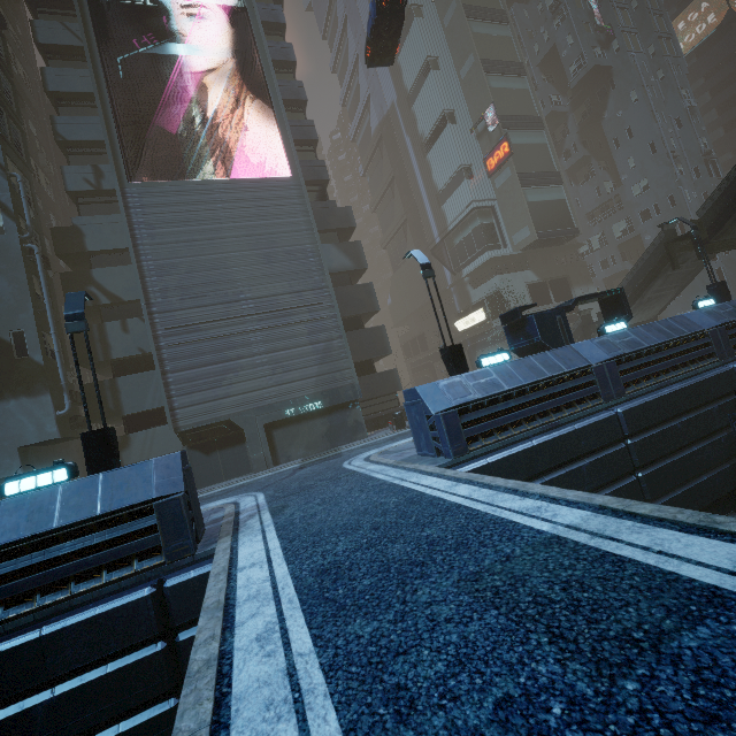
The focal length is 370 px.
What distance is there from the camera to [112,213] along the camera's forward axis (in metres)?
20.8

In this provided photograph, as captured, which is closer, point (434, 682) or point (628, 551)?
point (434, 682)

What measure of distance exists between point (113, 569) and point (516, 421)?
9814 millimetres

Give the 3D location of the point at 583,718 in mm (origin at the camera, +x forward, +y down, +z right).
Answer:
(2020, 1922, 1183)

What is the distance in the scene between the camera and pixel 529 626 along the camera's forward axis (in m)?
2.82

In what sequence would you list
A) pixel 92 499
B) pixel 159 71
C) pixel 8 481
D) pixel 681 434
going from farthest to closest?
pixel 159 71
pixel 681 434
pixel 8 481
pixel 92 499

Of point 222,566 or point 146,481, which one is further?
point 146,481

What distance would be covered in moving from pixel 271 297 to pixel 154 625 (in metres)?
15.4

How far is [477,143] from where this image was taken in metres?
37.3

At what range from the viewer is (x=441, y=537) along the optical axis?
191 inches

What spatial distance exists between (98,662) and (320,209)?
23.9m

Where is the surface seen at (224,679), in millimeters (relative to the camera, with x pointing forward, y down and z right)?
(3219, 2721, -1252)

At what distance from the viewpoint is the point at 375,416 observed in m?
23.2

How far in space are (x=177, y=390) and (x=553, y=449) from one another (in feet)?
51.5

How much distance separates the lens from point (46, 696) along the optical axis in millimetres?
5820

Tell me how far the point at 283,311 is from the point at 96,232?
11139mm

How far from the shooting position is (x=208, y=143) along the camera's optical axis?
39.3 meters

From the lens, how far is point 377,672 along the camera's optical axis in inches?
109

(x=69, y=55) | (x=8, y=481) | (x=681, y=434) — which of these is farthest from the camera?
(x=69, y=55)

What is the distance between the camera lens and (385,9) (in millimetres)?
17547

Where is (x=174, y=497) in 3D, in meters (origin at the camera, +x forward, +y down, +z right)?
(7.17, 2.52, -3.78)

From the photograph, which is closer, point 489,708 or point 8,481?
point 489,708

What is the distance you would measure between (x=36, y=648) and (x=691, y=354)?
1860cm
